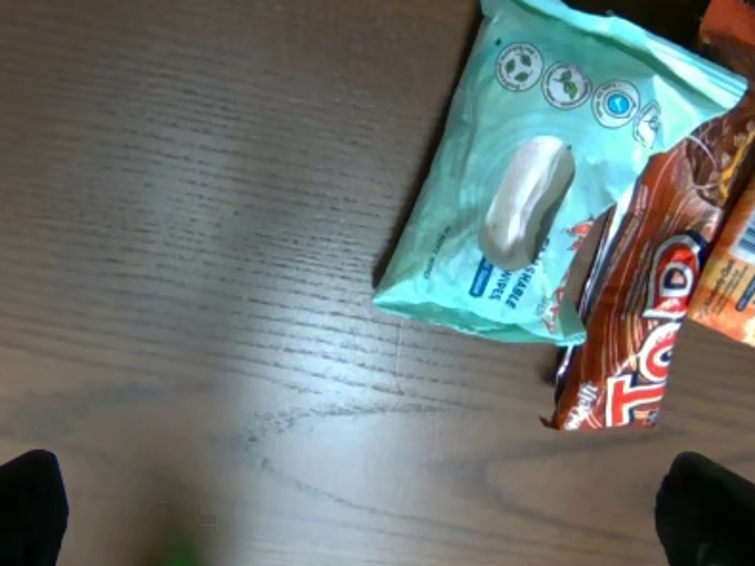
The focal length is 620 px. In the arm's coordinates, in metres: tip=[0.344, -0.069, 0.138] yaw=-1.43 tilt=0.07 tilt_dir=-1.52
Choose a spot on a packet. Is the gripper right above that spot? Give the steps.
Packet: at (582, 94)
Where the gripper would land: (330, 179)
Gap right in the picture ~ 0.071 m
Gap up in the picture ~ 0.038 m
Picture right, in the arm's axes = (cos(yaw), sin(yaw)) = (cos(-1.43), sin(-1.43)) = (0.140, -0.990)
Picture up, in the arm's axes = (-sin(yaw), cos(yaw)) = (0.990, 0.140)
Move = gap right * picture right + gap up * picture up = 0.071 * (0.140, -0.990) + 0.038 * (0.990, 0.140) = (0.048, -0.065) m
Target = tip + move = (0.344, -0.069) + (0.048, -0.065) = (0.392, -0.134) m
Distance to move = sqrt(0.048**2 + (-0.065)**2) = 0.081 m
Lined up (within 0.02 m)? 0.081 >= 0.02, so no
